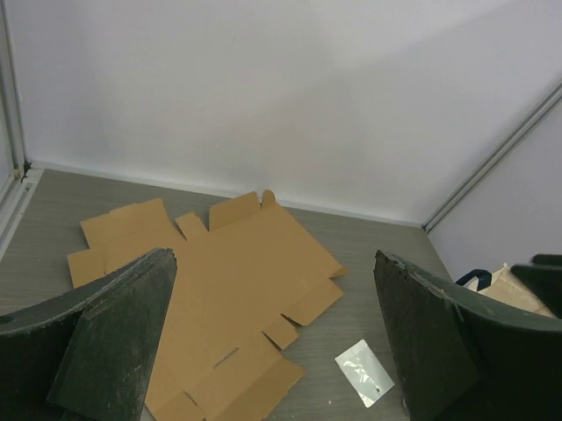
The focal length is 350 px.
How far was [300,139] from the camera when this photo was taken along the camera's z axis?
2.822 ft

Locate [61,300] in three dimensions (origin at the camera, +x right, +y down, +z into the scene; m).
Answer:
(-0.056, 0.022, 0.087)

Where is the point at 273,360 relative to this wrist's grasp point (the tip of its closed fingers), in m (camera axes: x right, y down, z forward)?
(-0.012, 0.262, 0.499)

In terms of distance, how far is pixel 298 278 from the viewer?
2.655ft

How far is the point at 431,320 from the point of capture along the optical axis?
9.4 centimetres

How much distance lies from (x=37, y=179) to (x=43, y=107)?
0.509 ft

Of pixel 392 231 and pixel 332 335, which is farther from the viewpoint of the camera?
pixel 392 231

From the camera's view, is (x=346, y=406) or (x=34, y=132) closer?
(x=346, y=406)

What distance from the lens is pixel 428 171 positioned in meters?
1.022

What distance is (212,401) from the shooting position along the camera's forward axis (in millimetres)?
561

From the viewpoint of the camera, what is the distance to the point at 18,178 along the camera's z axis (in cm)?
73.2

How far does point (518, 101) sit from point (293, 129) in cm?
59.6

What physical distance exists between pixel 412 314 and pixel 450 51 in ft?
2.700

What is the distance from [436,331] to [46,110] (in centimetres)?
83.6

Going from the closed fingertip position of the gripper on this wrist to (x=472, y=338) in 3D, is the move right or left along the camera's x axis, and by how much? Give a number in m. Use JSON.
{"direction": "right", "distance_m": 0.045}

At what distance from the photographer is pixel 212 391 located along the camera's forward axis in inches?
22.50

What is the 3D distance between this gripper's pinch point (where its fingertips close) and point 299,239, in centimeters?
75.4

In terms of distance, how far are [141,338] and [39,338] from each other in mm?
51

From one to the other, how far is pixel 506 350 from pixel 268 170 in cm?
86.5

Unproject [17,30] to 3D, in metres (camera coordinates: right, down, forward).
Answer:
(-0.457, -0.315, 0.590)

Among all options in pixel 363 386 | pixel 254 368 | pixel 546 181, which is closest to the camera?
pixel 254 368

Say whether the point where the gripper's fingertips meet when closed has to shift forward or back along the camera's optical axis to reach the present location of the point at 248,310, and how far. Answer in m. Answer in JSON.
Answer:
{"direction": "forward", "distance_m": 0.554}

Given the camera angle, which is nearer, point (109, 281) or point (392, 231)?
point (109, 281)

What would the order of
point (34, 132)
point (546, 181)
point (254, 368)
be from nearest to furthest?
point (254, 368) < point (34, 132) < point (546, 181)

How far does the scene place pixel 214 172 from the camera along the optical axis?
0.888 meters

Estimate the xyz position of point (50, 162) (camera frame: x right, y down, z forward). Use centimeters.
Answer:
(-52.8, -11.4, 77.9)

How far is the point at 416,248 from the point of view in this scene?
3.499 ft
